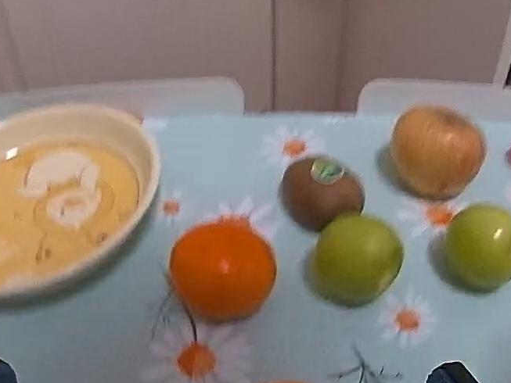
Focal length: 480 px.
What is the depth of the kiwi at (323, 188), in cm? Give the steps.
True size ≈ 5.2 cm
Endpoints: (285, 205), (354, 175)
Size in the image = √((354 − 285)² + (205 − 175)²) = 75 px
Distance = focal length × true size ÷ size in the image = 480 × 5.2 ÷ 75 = 33.3 cm
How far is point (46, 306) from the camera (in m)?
0.30
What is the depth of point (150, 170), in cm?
33.8
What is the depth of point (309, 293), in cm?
29.5
